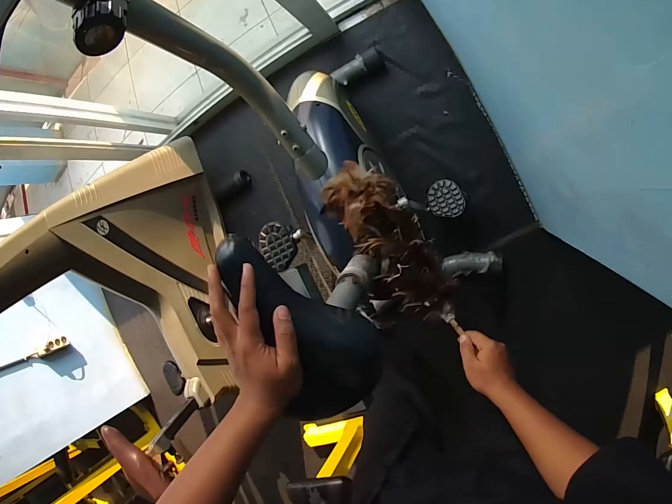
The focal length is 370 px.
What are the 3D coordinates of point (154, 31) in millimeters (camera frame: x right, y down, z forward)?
(-282, -312, 426)

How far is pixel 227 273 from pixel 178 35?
1.241 ft

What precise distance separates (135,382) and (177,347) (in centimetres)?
104.2

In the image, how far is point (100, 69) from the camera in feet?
5.210

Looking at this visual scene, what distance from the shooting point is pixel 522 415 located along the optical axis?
1.425 feet

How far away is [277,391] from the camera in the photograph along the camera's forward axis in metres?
0.375

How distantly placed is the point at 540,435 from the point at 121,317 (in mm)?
2068

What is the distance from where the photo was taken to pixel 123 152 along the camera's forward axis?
4.159 feet

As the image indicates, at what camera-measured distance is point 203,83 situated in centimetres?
134.2

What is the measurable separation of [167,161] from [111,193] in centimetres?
28.2

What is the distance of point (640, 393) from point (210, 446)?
4.876ft

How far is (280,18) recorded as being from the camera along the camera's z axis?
1.208 m

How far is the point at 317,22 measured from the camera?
1.056 m

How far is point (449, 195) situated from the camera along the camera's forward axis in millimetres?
988

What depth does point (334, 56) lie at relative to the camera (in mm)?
1173

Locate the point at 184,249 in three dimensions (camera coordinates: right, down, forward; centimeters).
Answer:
(-49.5, -0.3, 113.3)

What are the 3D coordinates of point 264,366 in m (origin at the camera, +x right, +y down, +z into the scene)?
(-0.077, 0.119, 0.371)
